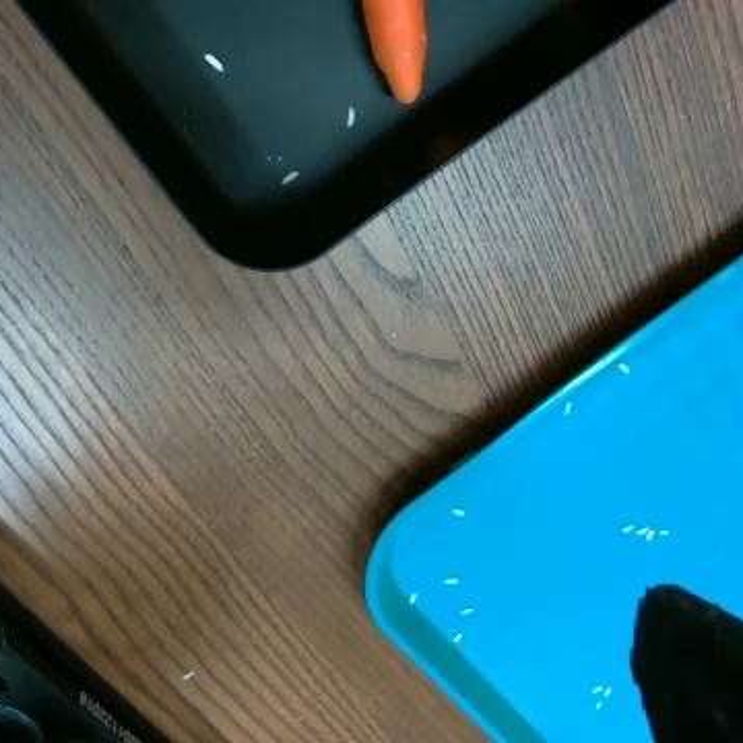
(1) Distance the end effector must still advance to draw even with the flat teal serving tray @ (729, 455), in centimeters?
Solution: 17.7 centimeters.
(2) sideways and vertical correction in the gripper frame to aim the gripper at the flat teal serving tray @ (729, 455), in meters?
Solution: 0.181 meters to the right / 0.089 meters down.
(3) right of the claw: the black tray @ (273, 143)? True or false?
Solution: False.
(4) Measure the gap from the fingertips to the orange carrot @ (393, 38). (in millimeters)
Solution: 165 millimeters.
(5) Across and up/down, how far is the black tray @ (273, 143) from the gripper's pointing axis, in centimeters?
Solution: 1.4 centimeters to the left / 4.4 centimeters up.
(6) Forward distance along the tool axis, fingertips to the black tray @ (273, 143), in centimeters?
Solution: 15.4 centimeters.
